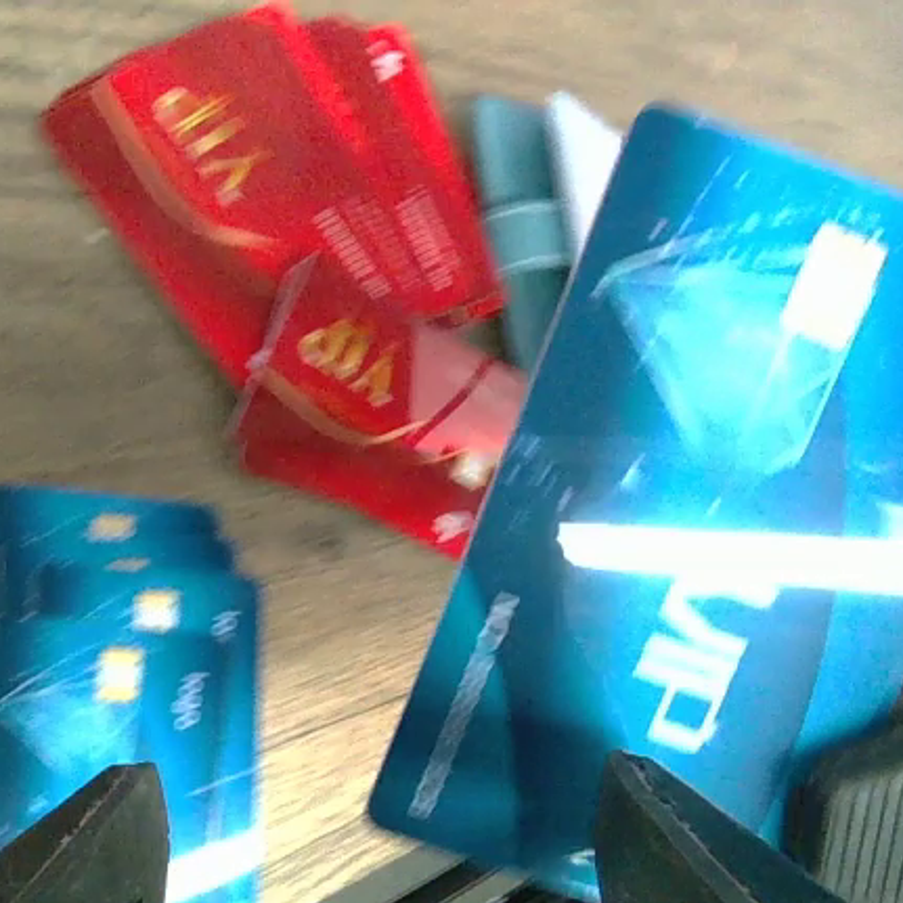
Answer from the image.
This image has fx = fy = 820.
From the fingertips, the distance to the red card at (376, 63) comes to 21.9 cm.
